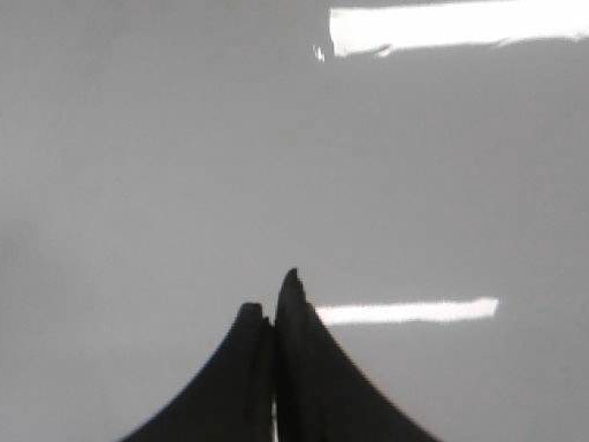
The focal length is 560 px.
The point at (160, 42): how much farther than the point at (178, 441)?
about 41.5 cm
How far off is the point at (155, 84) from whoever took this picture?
about 47.6 cm
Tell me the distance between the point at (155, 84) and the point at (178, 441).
about 44.6 cm
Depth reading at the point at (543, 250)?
about 46.5 cm
